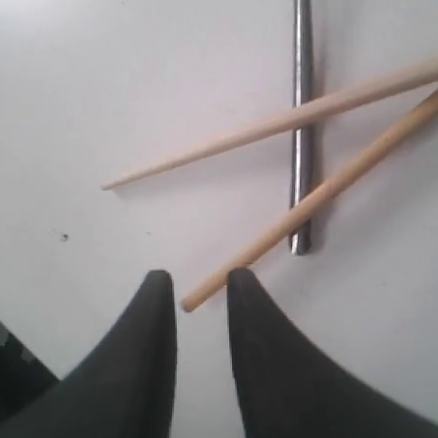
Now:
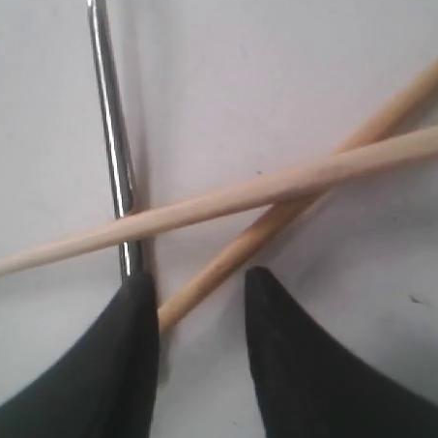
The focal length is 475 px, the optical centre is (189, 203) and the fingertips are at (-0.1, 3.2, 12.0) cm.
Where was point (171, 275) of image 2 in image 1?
[335, 157]
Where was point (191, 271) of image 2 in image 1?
[355, 152]
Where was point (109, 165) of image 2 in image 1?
[294, 61]
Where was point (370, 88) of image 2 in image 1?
out of view
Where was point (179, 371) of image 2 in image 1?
[333, 241]
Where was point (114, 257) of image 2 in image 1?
[287, 144]
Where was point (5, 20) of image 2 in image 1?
out of view
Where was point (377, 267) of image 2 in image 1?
out of view
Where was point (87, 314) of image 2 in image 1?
[245, 206]
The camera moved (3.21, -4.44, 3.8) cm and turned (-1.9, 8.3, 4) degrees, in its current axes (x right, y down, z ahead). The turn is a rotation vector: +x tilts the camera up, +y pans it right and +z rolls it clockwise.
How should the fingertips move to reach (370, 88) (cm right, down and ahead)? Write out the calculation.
Match in image 1: out of view, so can't triangulate
Depth by eye ~ 12.2 cm
Right of the camera = (x - centre x) * depth / focal length = (370 - 189) * 12.2 / 475 = 4.6 cm
Down from the camera = (y - centre y) * depth / focal length = (88 - 203) * 12.2 / 475 = -3.0 cm
From the fingertips = (right, down, depth) - fingertips = (4.6, -3.0, 12.2) - (-0.1, 3.2, 12.0) = (4.7, -6.2, 0.2) cm
Between the fingers? no
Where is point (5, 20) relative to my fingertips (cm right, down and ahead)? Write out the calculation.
Match in image 1: out of view, so can't triangulate
Depth by eye ~ 16.5 cm
Right of the camera = (x - centre x) * depth / focal length = (5 - 189) * 16.5 / 475 = -6.4 cm
Down from the camera = (y - centre y) * depth / focal length = (20 - 203) * 16.5 / 475 = -6.4 cm
From the fingertips = (right, down, depth) - fingertips = (-6.4, -6.4, 16.5) - (-0.1, 3.2, 12.0) = (-6.3, -9.6, 4.5) cm
Between the fingers? no
